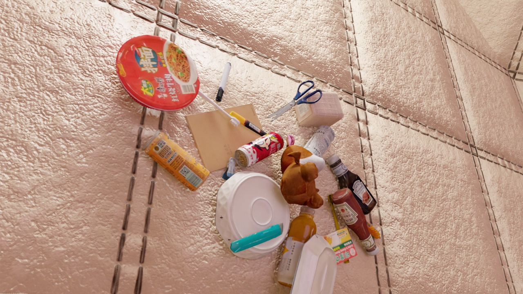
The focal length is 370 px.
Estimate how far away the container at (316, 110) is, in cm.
111.3
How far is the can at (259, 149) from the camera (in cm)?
94.3
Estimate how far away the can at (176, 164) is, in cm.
81.2
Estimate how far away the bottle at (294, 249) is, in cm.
88.5
